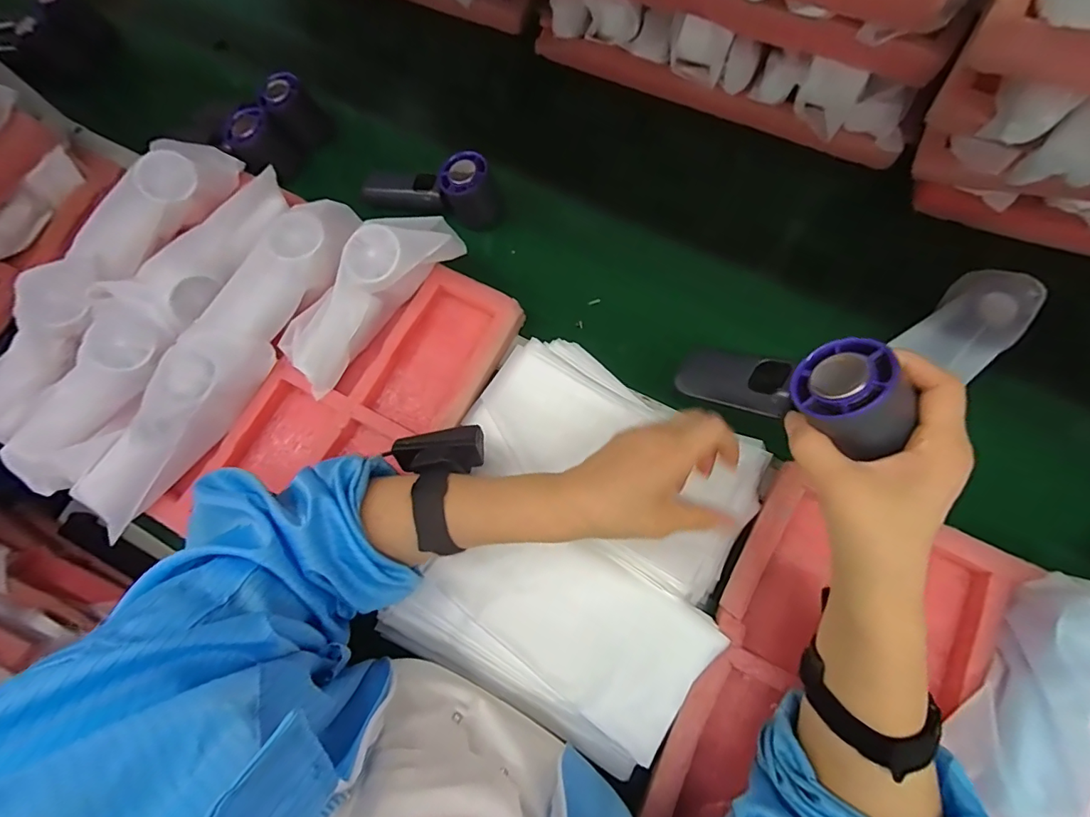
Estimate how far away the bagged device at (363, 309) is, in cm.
45.3
